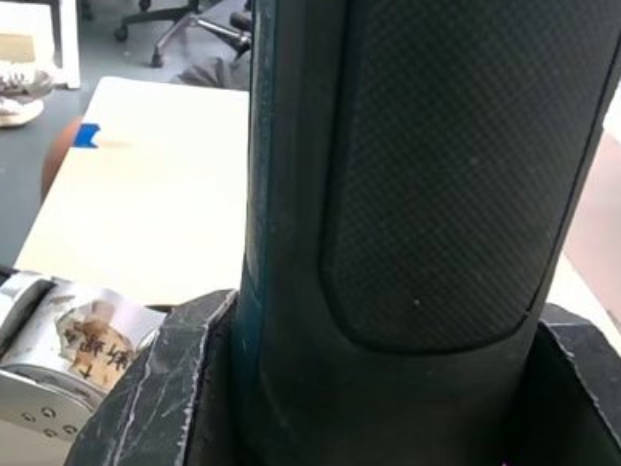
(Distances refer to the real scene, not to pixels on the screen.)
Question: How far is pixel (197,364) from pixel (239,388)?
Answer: 8 mm

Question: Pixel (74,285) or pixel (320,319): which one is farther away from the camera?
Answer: pixel (74,285)

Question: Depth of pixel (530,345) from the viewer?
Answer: 73 mm

